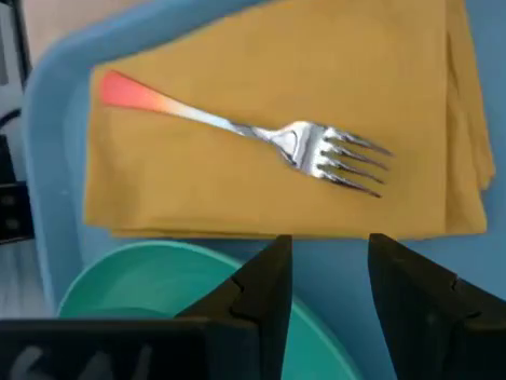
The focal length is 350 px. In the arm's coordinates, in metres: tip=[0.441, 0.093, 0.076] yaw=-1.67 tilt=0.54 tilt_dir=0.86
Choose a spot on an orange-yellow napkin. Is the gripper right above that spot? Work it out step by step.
Orange-yellow napkin: pixel (352, 60)
Spot straight below the gripper: (371, 222)
Gap right in the picture: about -0.008 m
Gap up in the picture: about 0.072 m
Picture right, in the arm's axes = (cos(yaw), sin(yaw)) = (cos(-1.67), sin(-1.67)) = (-0.099, -0.995)
Picture up, in the arm's axes = (-sin(yaw), cos(yaw)) = (0.995, -0.099)
Move = gap right * picture right + gap up * picture up = -0.008 * (-0.099, -0.995) + 0.072 * (0.995, -0.099) = (0.072, 0.001) m
New position = tip + move = (0.441, 0.093) + (0.072, 0.001) = (0.513, 0.094) m
Length of the move = sqrt(0.072^2 + 0.001^2) = 0.072 m
Lined up (within 0.02 m)? 0.072 >= 0.02, so no
